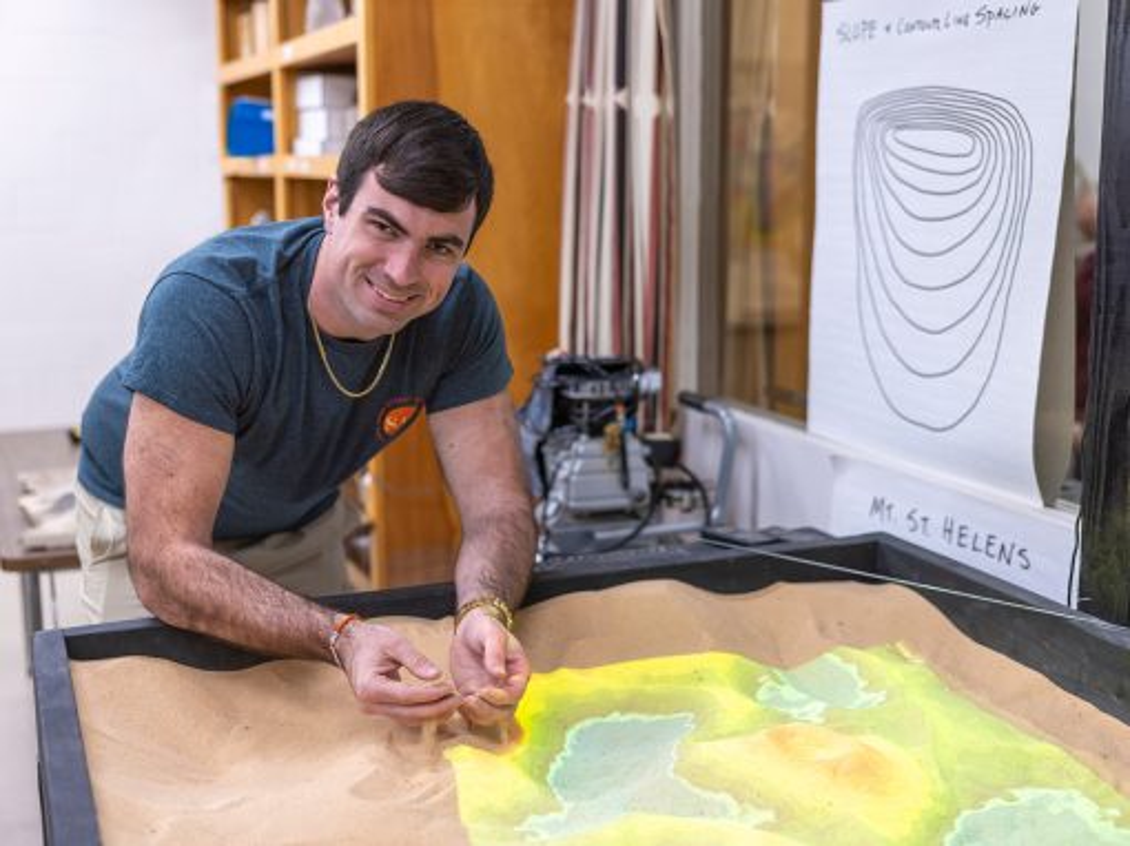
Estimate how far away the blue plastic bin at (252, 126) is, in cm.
416.0
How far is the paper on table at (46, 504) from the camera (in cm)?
243.2
